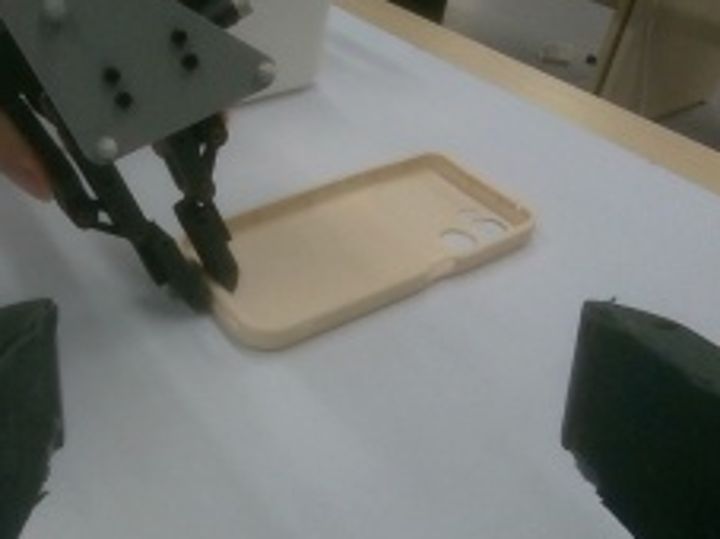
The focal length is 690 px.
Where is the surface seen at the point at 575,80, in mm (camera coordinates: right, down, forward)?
(628, -560, 2191)

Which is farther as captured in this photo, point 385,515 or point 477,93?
point 477,93

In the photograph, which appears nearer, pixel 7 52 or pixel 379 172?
pixel 7 52

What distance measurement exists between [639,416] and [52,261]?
271 mm

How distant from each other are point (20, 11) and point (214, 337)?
148 mm

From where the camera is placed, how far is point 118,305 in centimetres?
28.2

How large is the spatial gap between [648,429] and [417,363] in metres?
0.192

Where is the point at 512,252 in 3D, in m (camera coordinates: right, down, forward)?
(0.072, -0.008, 0.350)

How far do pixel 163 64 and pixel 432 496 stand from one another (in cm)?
16.0

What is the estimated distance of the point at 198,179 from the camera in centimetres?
25.9

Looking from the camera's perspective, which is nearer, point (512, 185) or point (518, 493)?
point (518, 493)

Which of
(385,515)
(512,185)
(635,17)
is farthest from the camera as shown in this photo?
(635,17)

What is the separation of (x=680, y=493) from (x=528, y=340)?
0.218 metres

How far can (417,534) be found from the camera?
22.1 centimetres

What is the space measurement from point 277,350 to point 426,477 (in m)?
0.077

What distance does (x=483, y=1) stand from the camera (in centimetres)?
271.4

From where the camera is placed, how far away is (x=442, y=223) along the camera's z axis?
0.361 meters

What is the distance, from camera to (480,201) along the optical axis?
37.8 centimetres

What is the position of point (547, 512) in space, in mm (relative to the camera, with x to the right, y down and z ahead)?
(60, 80, 235)

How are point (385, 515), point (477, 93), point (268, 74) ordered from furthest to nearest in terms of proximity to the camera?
point (477, 93) > point (385, 515) > point (268, 74)

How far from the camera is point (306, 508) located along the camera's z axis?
0.221 m

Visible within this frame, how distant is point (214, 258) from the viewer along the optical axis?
0.275m

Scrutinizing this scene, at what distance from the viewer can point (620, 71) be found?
5.949 ft
